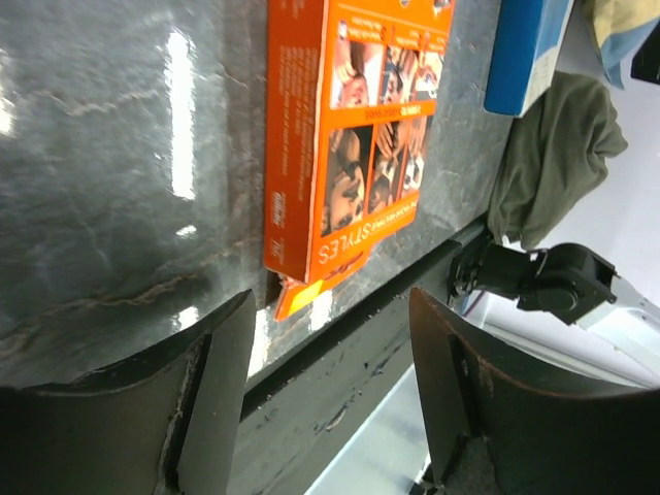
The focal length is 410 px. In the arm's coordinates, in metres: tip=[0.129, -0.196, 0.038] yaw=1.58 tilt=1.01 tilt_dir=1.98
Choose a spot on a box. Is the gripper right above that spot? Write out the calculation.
Box: pixel (532, 25)
Going straight down, the gripper lands at: (291, 282)
Error right in the picture ≈ 0.284 m
Error up in the picture ≈ 0.080 m
Picture right, in the arm's axes = (cos(yaw), sin(yaw)) = (cos(1.58), sin(1.58)) = (-0.009, 1.000)
Picture up, in the arm's axes = (-sin(yaw), cos(yaw)) = (-1.000, -0.009)
Move = error right × picture right + error up × picture up = 0.284 × (-0.009, 1.000) + 0.080 × (-1.000, -0.009) = (-0.083, 0.283) m
Goal = tip + move = (0.129, -0.196) + (-0.083, 0.283) = (0.046, 0.087) m
Length of the move = √((-0.083)² + 0.283²) = 0.295 m
Lined up (within 0.02 m)? 0.295 ≥ 0.02, so no
